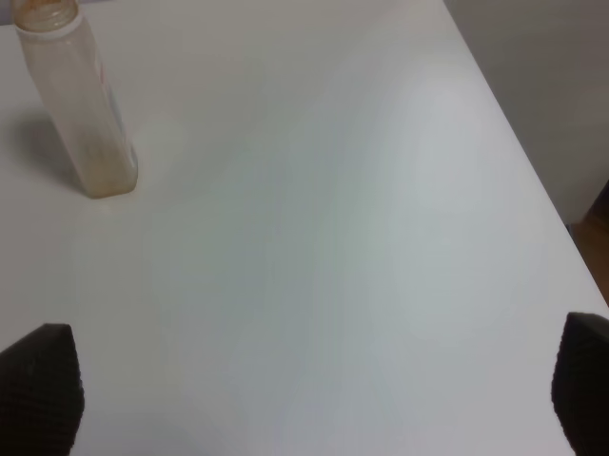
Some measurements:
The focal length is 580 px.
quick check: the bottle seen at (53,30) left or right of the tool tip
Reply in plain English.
Left, no doubt.
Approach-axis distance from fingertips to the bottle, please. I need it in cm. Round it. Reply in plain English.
28 cm along the approach axis.
